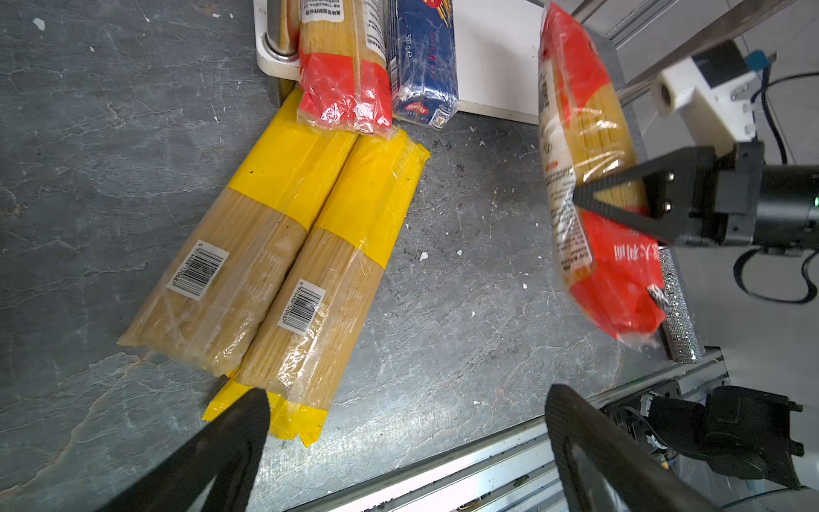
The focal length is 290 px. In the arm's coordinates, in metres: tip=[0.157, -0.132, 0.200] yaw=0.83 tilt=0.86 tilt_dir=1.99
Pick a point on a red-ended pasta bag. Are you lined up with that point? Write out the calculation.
Red-ended pasta bag: at (607, 258)
Going straight down, the gripper lands at: (320, 367)
Offset right in the picture ≈ 0.202 m
Offset up in the picture ≈ 0.079 m
Picture right, in the arm's axes = (cos(yaw), sin(yaw)) = (cos(0.83), sin(0.83)) = (0.675, 0.738)
Picture up, in the arm's axes = (-sin(yaw), cos(yaw)) = (-0.738, 0.675)
Move = offset right × picture right + offset up × picture up = 0.202 × (0.675, 0.738) + 0.079 × (-0.738, 0.675) = (0.078, 0.202) m
Goal = tip + move = (0.157, -0.132) + (0.078, 0.202) = (0.235, 0.070) m
Distance to move = √(0.078² + 0.202²) = 0.217 m
Lined up (within 0.02 m)? 0.217 ≥ 0.02, so no
